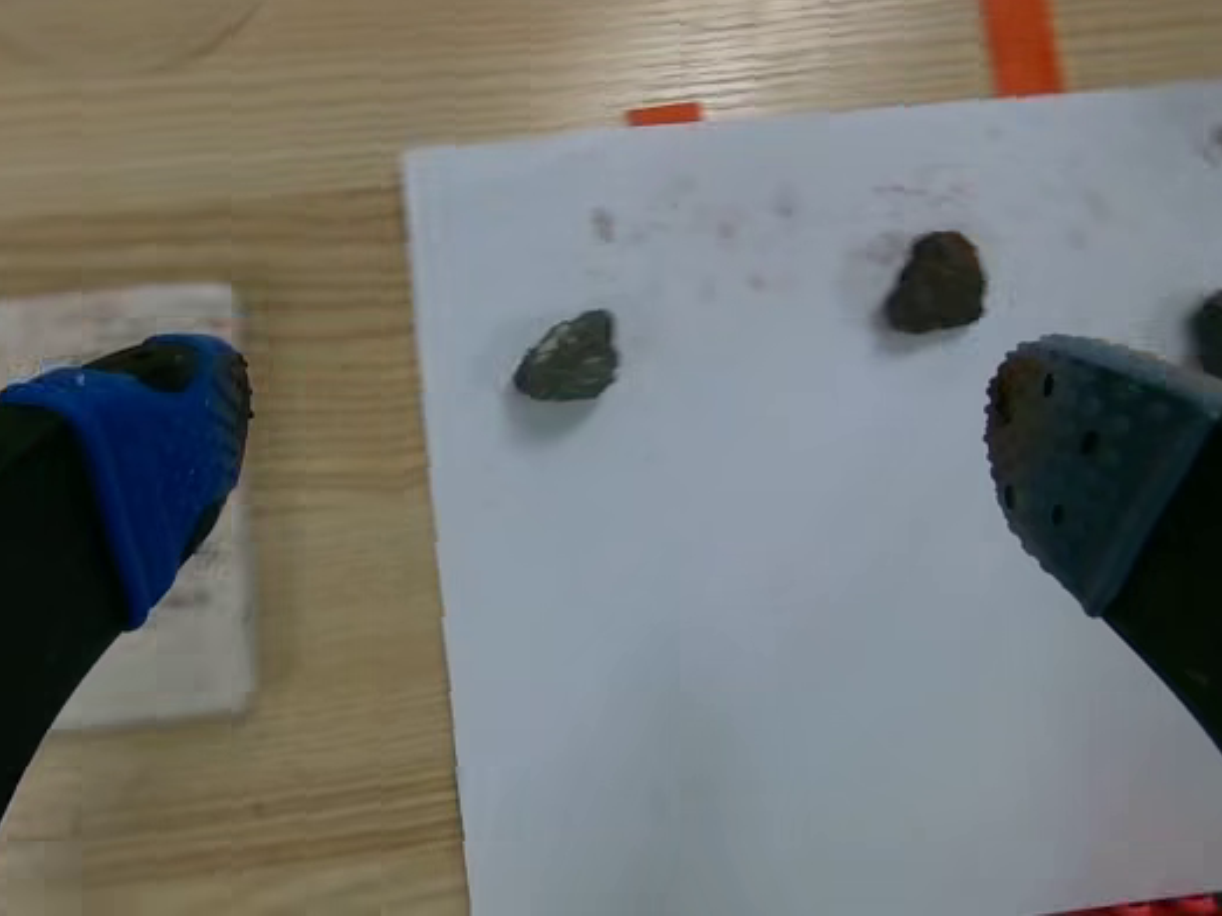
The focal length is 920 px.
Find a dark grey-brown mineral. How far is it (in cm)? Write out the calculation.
Location: (573, 361)
Edges: (521, 364), (616, 351)
Size in pixels = √((616 − 521)² + (364 − 351)²) = 96 px
True size ≈ 2.4 cm
Distance from the camera = focal length × true size / size in pixels = 920 × 2.4 / 96 = 23.0 cm
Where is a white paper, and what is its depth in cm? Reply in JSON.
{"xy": [767, 669], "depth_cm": 23.2}
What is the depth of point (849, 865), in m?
0.23
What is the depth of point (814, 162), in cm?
24.5
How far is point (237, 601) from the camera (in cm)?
21.3
